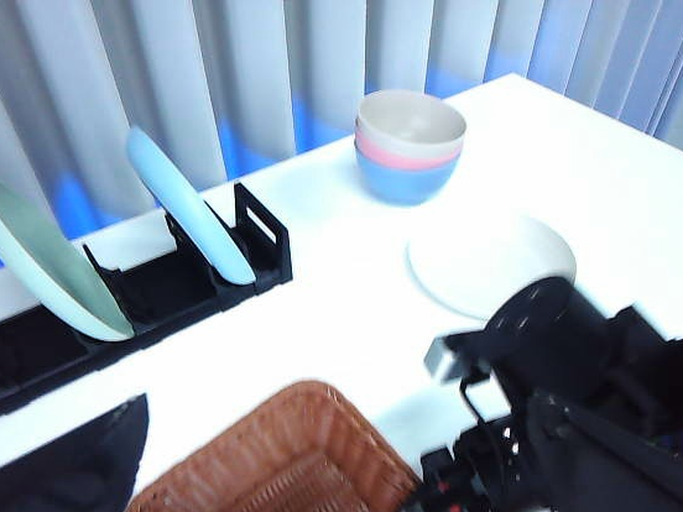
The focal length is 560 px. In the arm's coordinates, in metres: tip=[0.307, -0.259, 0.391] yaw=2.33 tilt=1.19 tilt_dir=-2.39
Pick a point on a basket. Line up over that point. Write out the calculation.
Basket: pixel (296, 459)
Where the gripper would land: below the picture
Gap right in the picture: about -0.039 m
Gap up in the picture: about 0.201 m
Picture right, in the arm's axes = (cos(yaw), sin(yaw)) = (cos(2.33), sin(2.33)) = (-0.688, 0.725)
Picture up, in the arm's axes = (-sin(yaw), cos(yaw)) = (-0.725, -0.688)
Move = gap right * picture right + gap up * picture up = -0.039 * (-0.688, 0.725) + 0.201 * (-0.725, -0.688) = (-0.119, -0.167) m
New position = tip + move = (0.307, -0.259) + (-0.119, -0.167) = (0.188, -0.426) m
Length of the move = sqrt((-0.119)^2 + (-0.167)^2) = 0.205 m
Lined up before moving (within 0.02 m)? 0.205 >= 0.02, so no
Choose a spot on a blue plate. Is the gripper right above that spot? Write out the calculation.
Blue plate: pixel (189, 204)
Where the gripper would land: below the picture
Gap right in the picture: about -0.139 m
Gap up in the picture: about 0.366 m
Picture right, in the arm's axes = (cos(yaw), sin(yaw)) = (cos(2.33), sin(2.33)) = (-0.688, 0.725)
Picture up, in the arm's axes = (-sin(yaw), cos(yaw)) = (-0.725, -0.688)
Move = gap right * picture right + gap up * picture up = -0.139 * (-0.688, 0.725) + 0.366 * (-0.725, -0.688) = (-0.170, -0.353) m
New position = tip + move = (0.307, -0.259) + (-0.170, -0.353) = (0.137, -0.612) m
Length of the move = sqrt((-0.170)^2 + (-0.353)^2) = 0.392 m
Lined up (within 0.02 m)? 0.392 >= 0.02, so no
